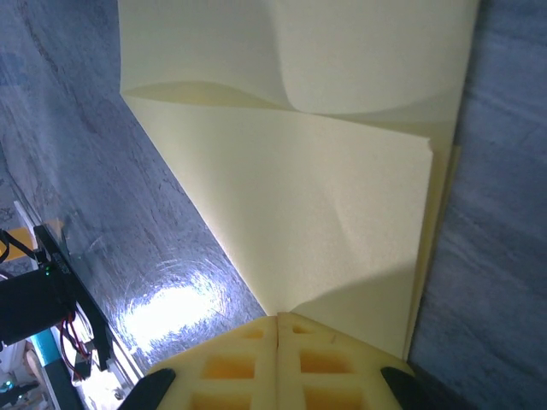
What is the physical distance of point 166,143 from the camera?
4.53 inches

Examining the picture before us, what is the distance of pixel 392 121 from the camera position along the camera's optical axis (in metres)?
0.055

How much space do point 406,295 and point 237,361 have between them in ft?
0.125

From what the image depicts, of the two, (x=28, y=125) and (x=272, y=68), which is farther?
(x=28, y=125)

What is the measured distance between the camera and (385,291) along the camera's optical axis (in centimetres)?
6.5

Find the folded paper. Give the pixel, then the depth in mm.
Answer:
(325,196), 70 mm

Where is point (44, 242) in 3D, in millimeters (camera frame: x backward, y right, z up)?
(-378, -263, -42)

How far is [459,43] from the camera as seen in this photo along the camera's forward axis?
0.046 meters

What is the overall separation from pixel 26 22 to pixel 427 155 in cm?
26.1

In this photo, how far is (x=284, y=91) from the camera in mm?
71

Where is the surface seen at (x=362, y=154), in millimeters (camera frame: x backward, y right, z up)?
(-61, 16, 9)

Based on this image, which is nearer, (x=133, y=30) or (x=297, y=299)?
(x=297, y=299)

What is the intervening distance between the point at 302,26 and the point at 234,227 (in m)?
0.057

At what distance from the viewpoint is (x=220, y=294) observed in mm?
118

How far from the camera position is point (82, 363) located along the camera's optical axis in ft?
1.129

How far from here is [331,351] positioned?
0.233ft

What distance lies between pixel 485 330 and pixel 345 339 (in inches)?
1.15

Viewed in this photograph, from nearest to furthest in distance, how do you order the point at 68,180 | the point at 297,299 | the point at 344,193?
the point at 344,193
the point at 297,299
the point at 68,180
